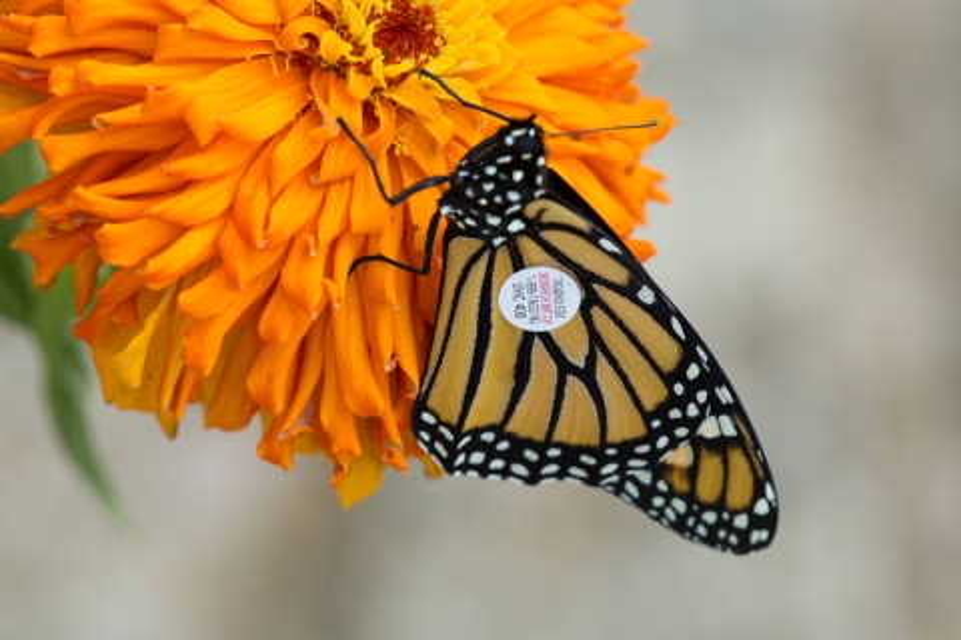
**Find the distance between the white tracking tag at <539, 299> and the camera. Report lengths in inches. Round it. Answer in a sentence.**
The white tracking tag at <539, 299> lies at roughly 7 inches from the camera.

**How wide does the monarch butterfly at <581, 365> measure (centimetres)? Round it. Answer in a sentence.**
The monarch butterfly at <581, 365> is approximately 3 centimetres in width.

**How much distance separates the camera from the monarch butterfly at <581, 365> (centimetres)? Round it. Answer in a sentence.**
Along the camera's viewing axis, the monarch butterfly at <581, 365> is 18 centimetres out.

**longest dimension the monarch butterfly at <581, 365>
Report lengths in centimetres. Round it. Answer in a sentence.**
The real-world length of the monarch butterfly at <581, 365> comes to approximately 6 centimetres.

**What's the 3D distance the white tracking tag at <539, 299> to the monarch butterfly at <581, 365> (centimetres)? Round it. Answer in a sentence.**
Measured point to point, the white tracking tag at <539, 299> and the monarch butterfly at <581, 365> are 1 centimetre apart.

